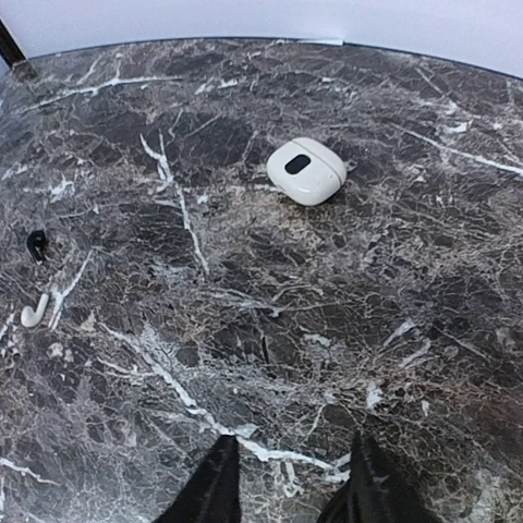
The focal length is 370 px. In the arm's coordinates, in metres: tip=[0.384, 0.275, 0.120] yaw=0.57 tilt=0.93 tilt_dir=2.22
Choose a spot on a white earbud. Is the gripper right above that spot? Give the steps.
White earbud: pixel (32, 316)
Spot straight below the gripper: (315, 446)
Gap right in the picture ≈ -0.219 m
Gap up in the picture ≈ 0.076 m
Picture right, in the arm's axes = (cos(yaw), sin(yaw)) = (cos(0.57), sin(0.57)) = (0.842, 0.540)
Picture up, in the arm's axes = (-sin(yaw), cos(yaw)) = (-0.540, 0.842)
Move = gap right × picture right + gap up × picture up = -0.219 × (0.842, 0.540) + 0.076 × (-0.540, 0.842) = (-0.225, -0.054) m
New position = tip + move = (0.384, 0.275) + (-0.225, -0.054) = (0.159, 0.221) m
Length of the move = √((-0.225)² + (-0.054)²) = 0.231 m
Lined up (within 0.02 m)? 0.231 ≥ 0.02, so no
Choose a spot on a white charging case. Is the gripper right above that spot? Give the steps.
White charging case: pixel (307, 171)
Spot straight below the gripper: (315, 446)
Gap right in the picture ≈ 0.000 m
Gap up in the picture ≈ 0.169 m
Picture right, in the arm's axes = (cos(yaw), sin(yaw)) = (cos(0.57), sin(0.57)) = (0.842, 0.540)
Picture up, in the arm's axes = (-sin(yaw), cos(yaw)) = (-0.540, 0.842)
Move = gap right × picture right + gap up × picture up = 0.000 × (0.842, 0.540) + 0.169 × (-0.540, 0.842) = (-0.091, 0.142) m
New position = tip + move = (0.384, 0.275) + (-0.091, 0.142) = (0.293, 0.417) m
Length of the move = √((-0.091)² + 0.142²) = 0.169 m
Lined up (within 0.02 m)? 0.169 ≥ 0.02, so no
